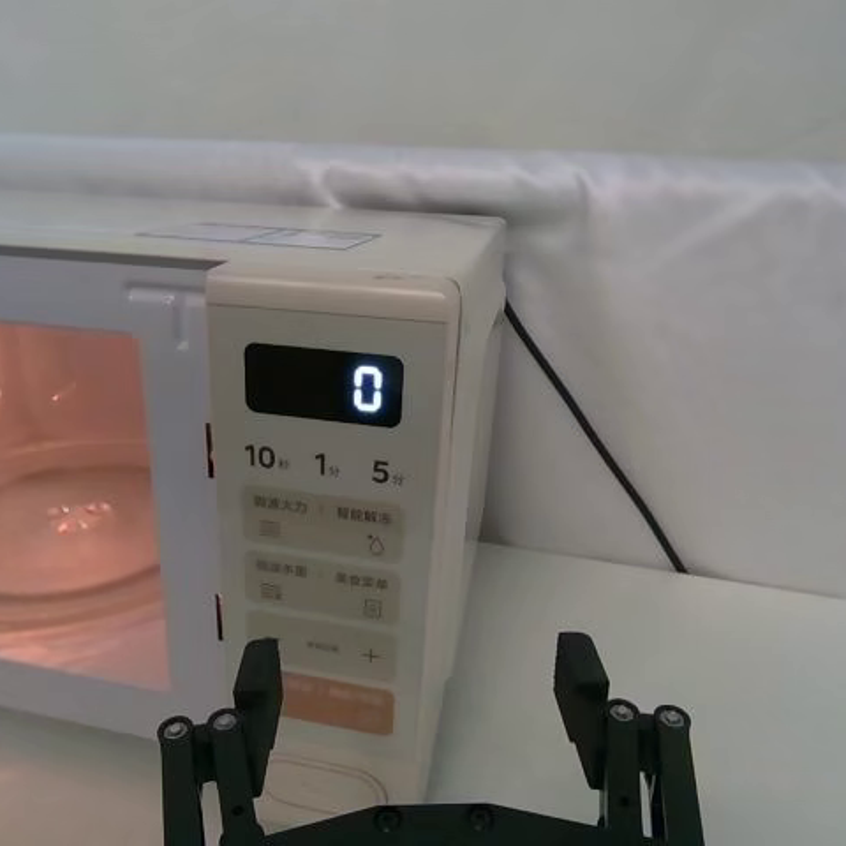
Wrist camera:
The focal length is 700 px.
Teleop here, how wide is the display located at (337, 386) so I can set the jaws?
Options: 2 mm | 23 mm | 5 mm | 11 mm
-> 23 mm
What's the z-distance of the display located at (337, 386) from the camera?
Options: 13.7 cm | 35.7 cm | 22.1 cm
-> 22.1 cm
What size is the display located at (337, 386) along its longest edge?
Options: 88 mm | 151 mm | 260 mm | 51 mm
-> 51 mm
